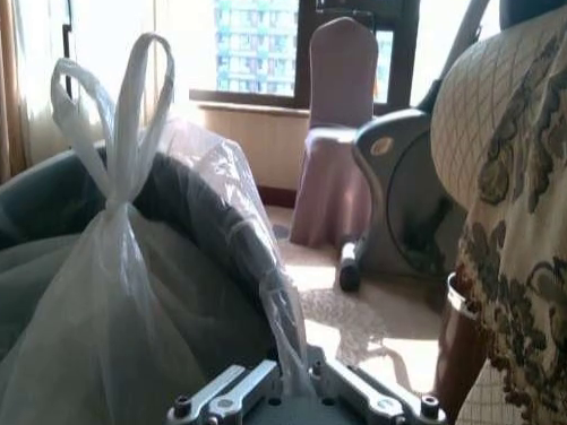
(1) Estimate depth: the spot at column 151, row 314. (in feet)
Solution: 0.6 feet
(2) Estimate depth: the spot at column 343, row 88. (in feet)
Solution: 7.4 feet
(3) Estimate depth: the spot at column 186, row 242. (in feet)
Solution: 0.7 feet
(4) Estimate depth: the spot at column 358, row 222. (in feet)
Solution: 6.2 feet
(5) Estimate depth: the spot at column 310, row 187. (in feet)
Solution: 6.2 feet
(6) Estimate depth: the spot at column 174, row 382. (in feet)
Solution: 0.5 feet
